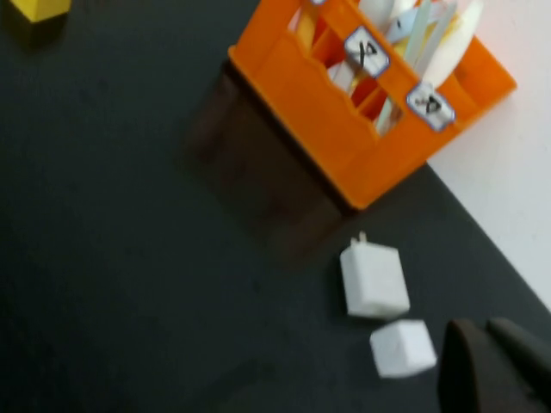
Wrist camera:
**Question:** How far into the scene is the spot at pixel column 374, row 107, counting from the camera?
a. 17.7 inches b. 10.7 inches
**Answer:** a.

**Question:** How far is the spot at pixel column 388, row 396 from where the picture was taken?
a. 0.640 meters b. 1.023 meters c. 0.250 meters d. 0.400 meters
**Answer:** d.

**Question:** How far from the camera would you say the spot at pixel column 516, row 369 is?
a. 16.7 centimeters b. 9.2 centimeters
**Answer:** b.

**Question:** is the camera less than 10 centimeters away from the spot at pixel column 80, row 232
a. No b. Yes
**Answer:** a.

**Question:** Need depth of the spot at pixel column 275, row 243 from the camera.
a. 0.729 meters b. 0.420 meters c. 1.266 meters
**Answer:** b.

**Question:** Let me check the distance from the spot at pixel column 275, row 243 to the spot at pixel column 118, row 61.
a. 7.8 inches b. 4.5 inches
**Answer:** a.

